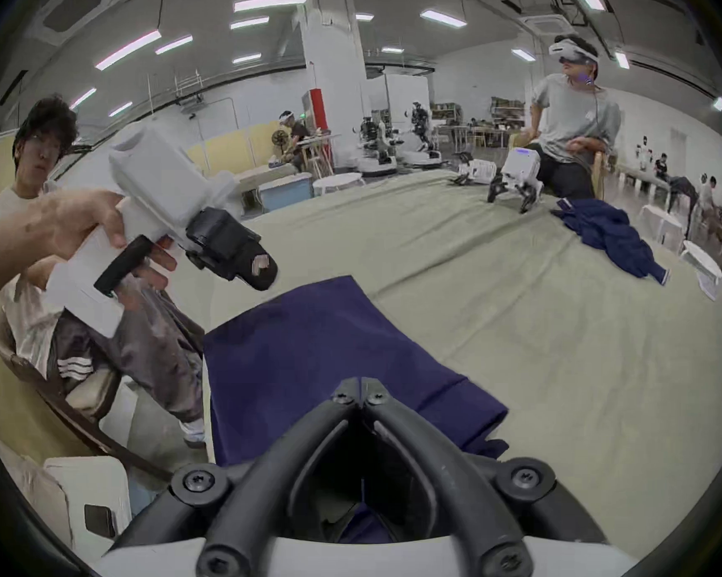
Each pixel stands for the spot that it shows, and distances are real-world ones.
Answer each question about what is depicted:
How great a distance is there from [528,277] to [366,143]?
3576 mm

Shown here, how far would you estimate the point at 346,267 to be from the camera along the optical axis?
0.438m

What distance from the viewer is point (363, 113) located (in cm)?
352.2

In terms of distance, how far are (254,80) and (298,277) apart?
7.012 m

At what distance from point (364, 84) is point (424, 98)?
5.355 feet

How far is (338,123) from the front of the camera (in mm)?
3567

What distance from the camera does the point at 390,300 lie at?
0.345m

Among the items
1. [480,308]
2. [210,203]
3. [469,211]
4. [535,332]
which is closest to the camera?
[210,203]

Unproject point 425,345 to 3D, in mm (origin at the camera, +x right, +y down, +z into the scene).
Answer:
(76, 68, 270)

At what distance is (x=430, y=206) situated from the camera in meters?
0.645

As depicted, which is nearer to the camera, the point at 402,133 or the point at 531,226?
the point at 531,226

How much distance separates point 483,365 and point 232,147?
5278 millimetres

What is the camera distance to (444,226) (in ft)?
1.701

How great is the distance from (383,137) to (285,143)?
7.027ft

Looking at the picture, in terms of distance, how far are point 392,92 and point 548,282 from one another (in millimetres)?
5120

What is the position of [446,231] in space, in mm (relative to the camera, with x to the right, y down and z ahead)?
(191, -126, 497)

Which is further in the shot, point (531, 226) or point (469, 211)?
point (469, 211)

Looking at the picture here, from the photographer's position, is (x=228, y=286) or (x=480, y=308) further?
(x=228, y=286)

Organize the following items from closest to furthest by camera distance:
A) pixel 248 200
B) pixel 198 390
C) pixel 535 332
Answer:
pixel 535 332 < pixel 198 390 < pixel 248 200

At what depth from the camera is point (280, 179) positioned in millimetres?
2589

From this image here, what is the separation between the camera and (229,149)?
3708 millimetres

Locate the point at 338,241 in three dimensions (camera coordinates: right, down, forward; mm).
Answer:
(-52, -107, 535)

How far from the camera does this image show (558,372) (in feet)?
0.640
